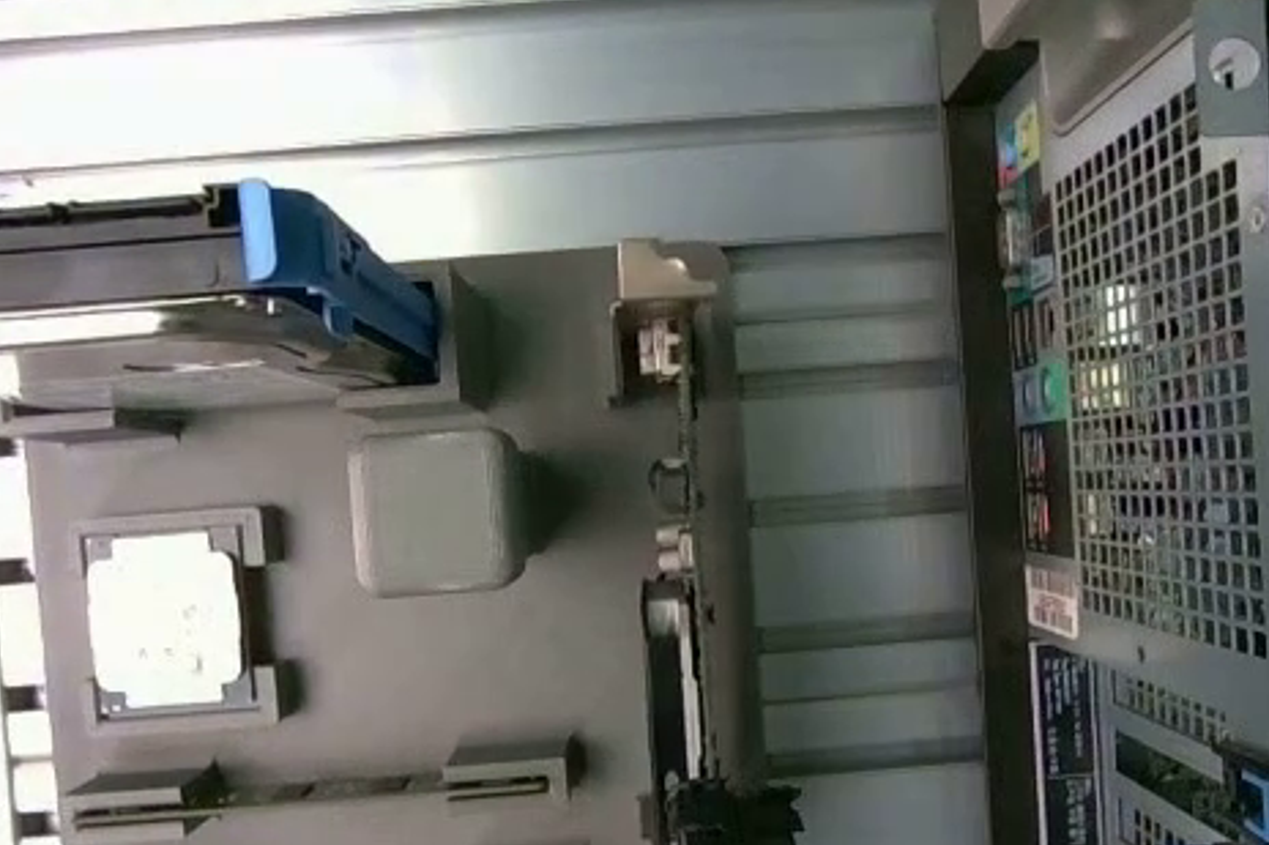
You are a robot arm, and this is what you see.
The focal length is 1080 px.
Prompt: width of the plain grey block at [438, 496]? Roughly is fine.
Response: ~3 centimetres.

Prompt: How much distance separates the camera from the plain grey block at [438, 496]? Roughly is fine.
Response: ~19 centimetres.

